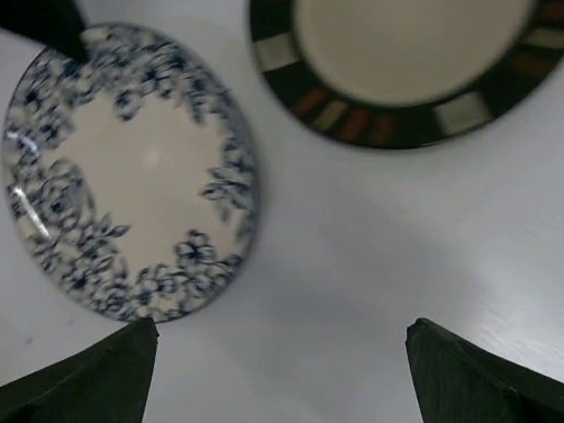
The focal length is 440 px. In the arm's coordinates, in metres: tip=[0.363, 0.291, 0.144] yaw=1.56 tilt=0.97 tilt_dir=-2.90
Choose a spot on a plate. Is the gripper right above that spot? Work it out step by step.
Plate: pixel (130, 163)
Spot straight below the gripper: (365, 311)
Offset right in the image ≈ -0.184 m
Offset up in the image ≈ 0.117 m
Image right, in the arm's axes = (cos(yaw), sin(yaw)) = (cos(1.56), sin(1.56)) = (0.011, 1.000)
Image up, in the arm's axes = (-sin(yaw), cos(yaw)) = (-1.000, 0.011)
Move = offset right * image right + offset up * image up = -0.184 * (0.011, 1.000) + 0.117 * (-1.000, 0.011) = (-0.119, -0.183) m
Goal = tip + move = (0.363, 0.291) + (-0.119, -0.183) = (0.244, 0.108) m
Length of the move = sqrt((-0.119)^2 + (-0.183)^2) = 0.218 m
Lined up (within 0.02 m)? 0.218 >= 0.02, so no
